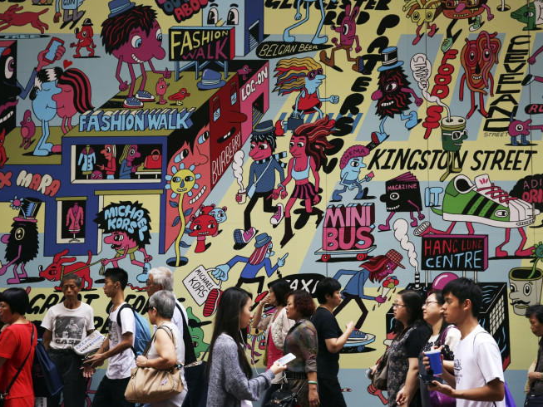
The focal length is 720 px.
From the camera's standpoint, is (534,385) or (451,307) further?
(534,385)

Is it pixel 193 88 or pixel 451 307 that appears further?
pixel 193 88

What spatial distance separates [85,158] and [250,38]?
108 inches

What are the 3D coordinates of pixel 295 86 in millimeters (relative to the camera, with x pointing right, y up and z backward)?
(323, 1566, -9607)

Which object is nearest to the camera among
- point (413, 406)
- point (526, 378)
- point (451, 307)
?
point (451, 307)

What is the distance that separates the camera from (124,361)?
7.25m

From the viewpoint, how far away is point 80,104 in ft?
31.8

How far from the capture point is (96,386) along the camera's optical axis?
932cm

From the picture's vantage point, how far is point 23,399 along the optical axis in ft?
20.9

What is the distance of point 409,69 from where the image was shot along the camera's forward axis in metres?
9.56

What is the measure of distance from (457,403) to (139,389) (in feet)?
7.46

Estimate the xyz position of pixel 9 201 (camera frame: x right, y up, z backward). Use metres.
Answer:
(-3.50, 0.03, -9.61)

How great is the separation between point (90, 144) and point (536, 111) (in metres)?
5.96

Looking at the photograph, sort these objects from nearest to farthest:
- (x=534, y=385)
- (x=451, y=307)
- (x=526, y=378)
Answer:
(x=451, y=307)
(x=534, y=385)
(x=526, y=378)

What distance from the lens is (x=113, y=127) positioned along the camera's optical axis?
31.6 ft

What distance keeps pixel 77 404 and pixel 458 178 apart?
18.2 feet

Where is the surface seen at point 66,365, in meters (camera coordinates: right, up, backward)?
(-2.37, -1.89, -8.34)

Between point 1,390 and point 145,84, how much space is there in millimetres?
4730

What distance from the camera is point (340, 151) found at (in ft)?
31.3

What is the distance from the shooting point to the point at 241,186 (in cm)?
953

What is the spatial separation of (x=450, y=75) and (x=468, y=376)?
5.96m

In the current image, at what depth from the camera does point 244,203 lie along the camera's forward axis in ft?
31.3
